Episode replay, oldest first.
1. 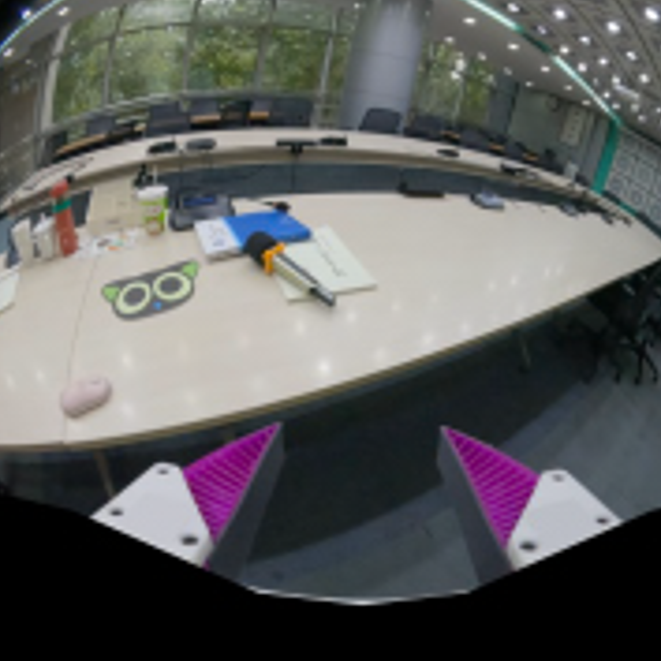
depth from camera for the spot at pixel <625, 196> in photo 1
About 5.10 m.
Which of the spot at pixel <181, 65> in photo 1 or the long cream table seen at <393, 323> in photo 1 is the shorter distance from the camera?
Closer: the long cream table seen at <393, 323> in photo 1
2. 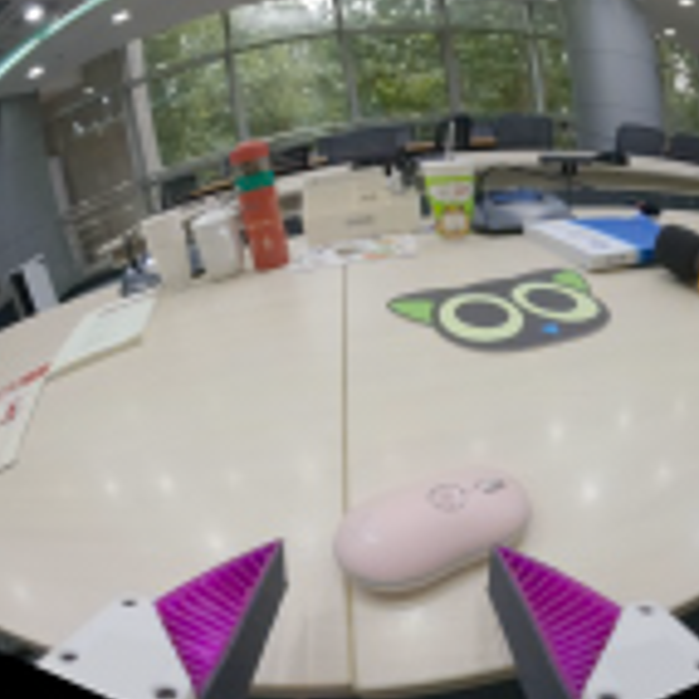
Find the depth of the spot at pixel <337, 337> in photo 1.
Looks like 0.61 m.
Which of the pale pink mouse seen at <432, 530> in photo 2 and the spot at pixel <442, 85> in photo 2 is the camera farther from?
The spot at pixel <442, 85> in photo 2, by depth.
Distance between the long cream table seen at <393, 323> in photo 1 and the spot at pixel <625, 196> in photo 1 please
The distance is about 9.18 m.
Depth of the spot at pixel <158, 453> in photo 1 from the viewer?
That's 1.11 m.
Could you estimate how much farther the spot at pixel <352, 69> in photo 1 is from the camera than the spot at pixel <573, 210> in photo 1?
Roughly 1.44 m.
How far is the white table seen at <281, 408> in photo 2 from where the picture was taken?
Its depth is about 0.35 m.
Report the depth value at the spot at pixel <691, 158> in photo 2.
It's 2.95 m away.
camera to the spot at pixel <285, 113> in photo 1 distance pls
Around 3.03 m.
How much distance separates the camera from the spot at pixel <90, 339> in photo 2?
Maybe 0.59 m.
